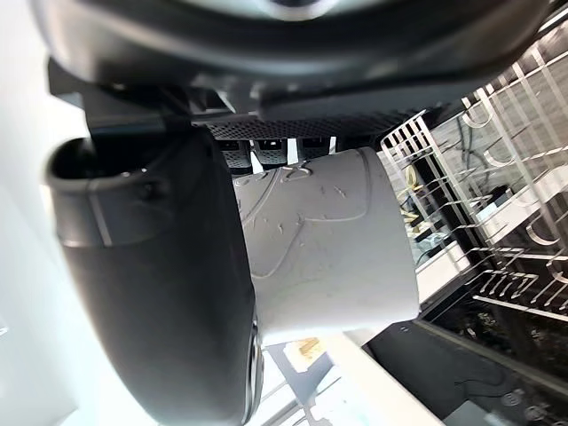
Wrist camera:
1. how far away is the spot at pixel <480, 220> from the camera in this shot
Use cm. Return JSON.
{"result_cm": 43.8}
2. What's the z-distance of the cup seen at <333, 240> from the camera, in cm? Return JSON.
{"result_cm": 8.3}
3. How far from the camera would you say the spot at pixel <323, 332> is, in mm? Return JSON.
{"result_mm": 87}
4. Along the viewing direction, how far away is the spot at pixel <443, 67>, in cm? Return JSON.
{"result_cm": 4.4}
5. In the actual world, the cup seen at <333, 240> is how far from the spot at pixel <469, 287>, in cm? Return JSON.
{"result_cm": 50.3}
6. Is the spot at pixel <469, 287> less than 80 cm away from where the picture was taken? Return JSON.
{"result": true}
